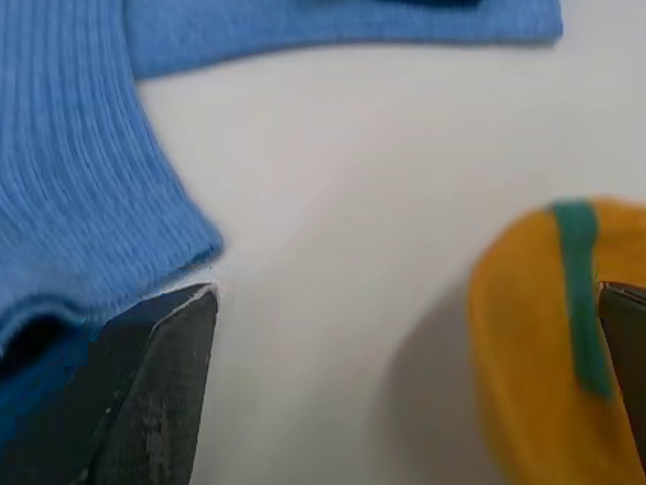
Prompt: How far into the scene is pixel (277,347), counting from the camera, in centimeters?
Response: 11.4 centimeters.

Prompt: Kindly provide the distance between pixel (426,304) and pixel (275,432). Report lengths in centimeters.
Response: 3.9 centimeters.

Prompt: Say how far pixel (224,338) is from pixel (298,12). Report lengths in centimeters.
Response: 10.3 centimeters.

Prompt: How far away from the viewer does pixel (224,338) sit, in centimeters?
Response: 11.5 centimeters.

